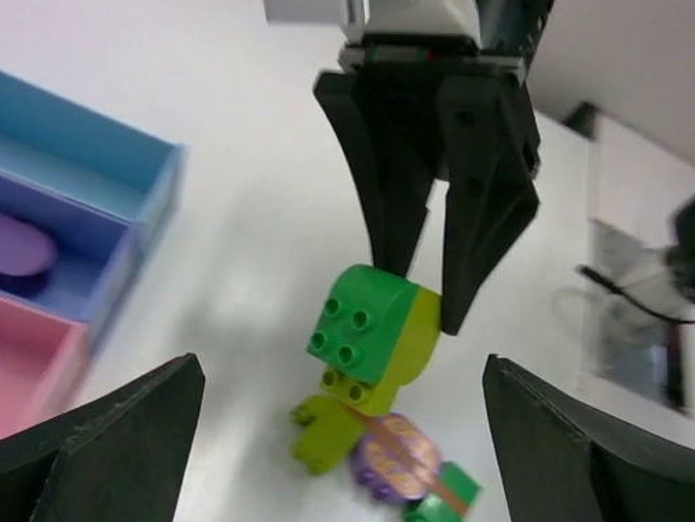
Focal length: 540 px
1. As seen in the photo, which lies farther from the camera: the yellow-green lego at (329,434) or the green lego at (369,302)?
the yellow-green lego
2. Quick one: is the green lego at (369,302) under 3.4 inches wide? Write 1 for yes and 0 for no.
1
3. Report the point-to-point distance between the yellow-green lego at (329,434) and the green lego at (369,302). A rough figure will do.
7 inches
